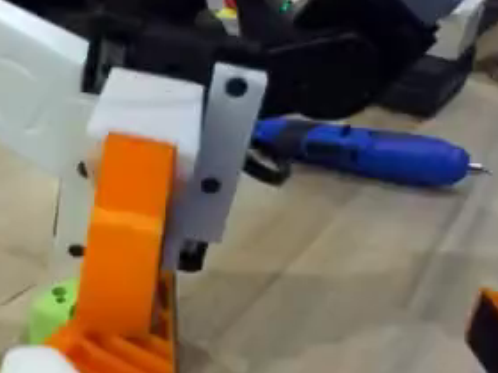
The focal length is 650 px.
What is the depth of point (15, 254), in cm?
48.9
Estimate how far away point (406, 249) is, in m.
0.534
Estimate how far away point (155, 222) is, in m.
0.156
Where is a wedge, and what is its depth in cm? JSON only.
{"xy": [128, 244], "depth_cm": 15.5}
